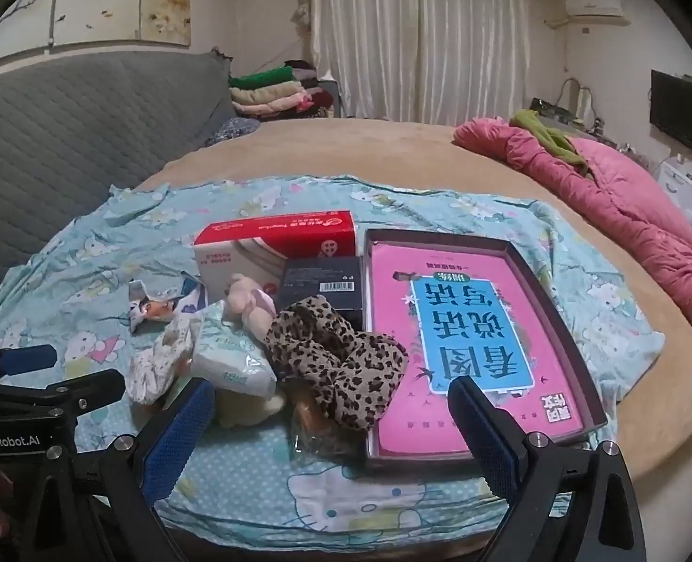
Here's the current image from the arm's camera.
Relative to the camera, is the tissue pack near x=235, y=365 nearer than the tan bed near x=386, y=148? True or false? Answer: true
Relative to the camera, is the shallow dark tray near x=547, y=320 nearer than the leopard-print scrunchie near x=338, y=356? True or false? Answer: false
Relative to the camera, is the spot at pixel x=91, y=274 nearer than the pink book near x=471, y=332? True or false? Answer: false
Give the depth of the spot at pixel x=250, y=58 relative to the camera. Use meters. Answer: 2.03 m
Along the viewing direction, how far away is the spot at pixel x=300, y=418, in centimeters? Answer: 18 cm
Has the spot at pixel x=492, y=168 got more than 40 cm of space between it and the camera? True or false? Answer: true
